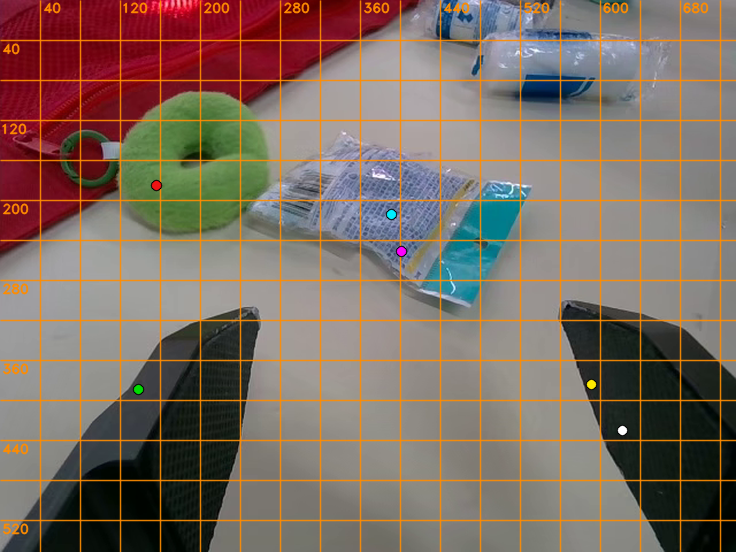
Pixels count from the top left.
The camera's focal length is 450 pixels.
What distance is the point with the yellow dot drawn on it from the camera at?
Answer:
Around 3.6 in
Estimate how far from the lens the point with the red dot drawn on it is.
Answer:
Around 6.3 in
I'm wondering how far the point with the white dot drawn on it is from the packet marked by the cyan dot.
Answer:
Around 4.8 in
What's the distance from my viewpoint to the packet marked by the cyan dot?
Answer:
Around 7.2 in
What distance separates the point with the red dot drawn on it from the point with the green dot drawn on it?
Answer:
Around 4.5 in
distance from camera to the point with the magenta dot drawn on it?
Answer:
Around 6.9 in
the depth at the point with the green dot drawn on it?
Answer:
Around 2.6 in
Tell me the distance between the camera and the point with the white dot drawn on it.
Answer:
Around 3.1 in
